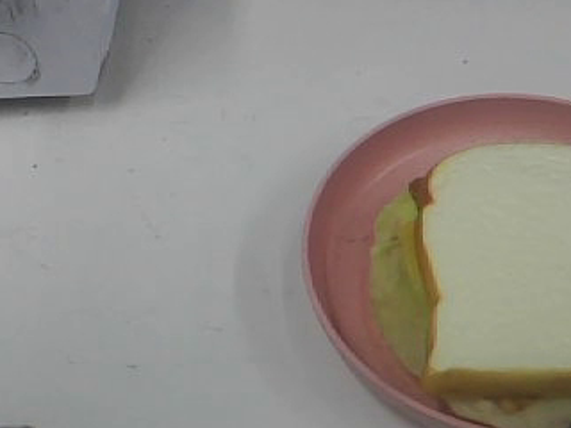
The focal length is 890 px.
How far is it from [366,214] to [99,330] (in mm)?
146

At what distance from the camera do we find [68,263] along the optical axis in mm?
462

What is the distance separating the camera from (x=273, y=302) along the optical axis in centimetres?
43.8

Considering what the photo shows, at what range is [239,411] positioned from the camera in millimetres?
398

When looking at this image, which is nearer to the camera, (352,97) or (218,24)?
(352,97)

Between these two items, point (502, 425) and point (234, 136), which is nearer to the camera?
point (502, 425)

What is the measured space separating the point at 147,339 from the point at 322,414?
0.308ft

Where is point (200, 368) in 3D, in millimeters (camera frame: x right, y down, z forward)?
(-40, 72, 415)

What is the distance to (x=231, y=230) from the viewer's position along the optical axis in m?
0.471

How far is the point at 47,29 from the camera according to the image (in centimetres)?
49.1

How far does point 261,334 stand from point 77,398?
0.090m

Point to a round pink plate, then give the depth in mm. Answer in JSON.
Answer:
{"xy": [343, 248], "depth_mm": 444}

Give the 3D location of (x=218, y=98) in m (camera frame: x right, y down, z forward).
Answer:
(-0.040, -0.070, 0.544)

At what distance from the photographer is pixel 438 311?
1.200ft

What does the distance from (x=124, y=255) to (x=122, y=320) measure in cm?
4.1

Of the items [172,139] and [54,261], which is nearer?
[54,261]

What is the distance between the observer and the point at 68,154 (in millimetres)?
518

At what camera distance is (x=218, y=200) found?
1.597 feet
